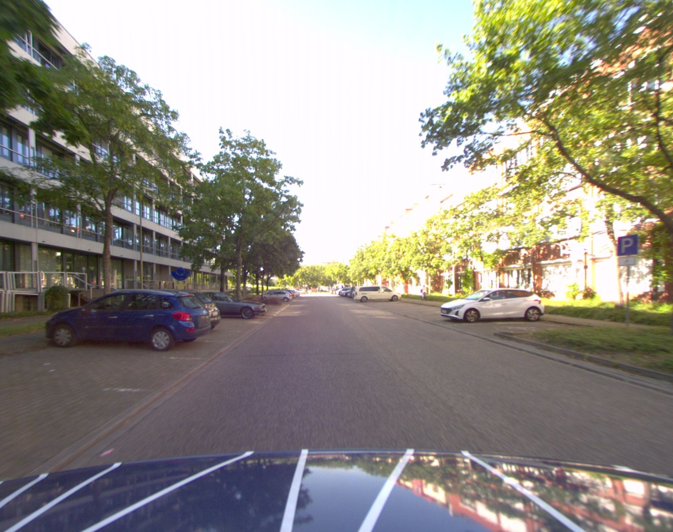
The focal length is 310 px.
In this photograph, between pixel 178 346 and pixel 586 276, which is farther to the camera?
pixel 586 276

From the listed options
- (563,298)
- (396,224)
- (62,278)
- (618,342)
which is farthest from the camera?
(396,224)

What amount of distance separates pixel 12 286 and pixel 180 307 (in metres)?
16.5

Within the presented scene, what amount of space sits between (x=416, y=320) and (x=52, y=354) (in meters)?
14.3

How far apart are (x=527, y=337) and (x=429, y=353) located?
3889 mm

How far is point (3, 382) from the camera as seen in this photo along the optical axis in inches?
185

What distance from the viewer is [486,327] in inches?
506

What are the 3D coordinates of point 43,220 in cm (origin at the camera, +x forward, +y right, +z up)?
(1852, -1896, 291)

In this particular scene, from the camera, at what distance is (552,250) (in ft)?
82.3

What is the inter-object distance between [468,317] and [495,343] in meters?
4.37

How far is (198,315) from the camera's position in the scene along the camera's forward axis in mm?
7765

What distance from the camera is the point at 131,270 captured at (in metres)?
29.8

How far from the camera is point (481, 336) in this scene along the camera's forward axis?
35.3 ft

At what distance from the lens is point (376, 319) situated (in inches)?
622

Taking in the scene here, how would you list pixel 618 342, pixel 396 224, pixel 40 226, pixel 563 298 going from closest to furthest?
pixel 618 342, pixel 40 226, pixel 563 298, pixel 396 224

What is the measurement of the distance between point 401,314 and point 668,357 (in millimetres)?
12941

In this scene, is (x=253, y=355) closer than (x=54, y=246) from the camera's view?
Yes

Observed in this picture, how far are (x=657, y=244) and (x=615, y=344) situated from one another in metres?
13.7

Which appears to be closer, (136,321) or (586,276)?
(136,321)

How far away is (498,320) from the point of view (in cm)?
1513

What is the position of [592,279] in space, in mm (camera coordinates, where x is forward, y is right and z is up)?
(21493, 15957, -964)

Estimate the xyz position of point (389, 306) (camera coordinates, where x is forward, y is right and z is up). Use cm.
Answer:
(2674, 427, -349)

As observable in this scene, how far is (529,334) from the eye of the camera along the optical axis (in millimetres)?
10620
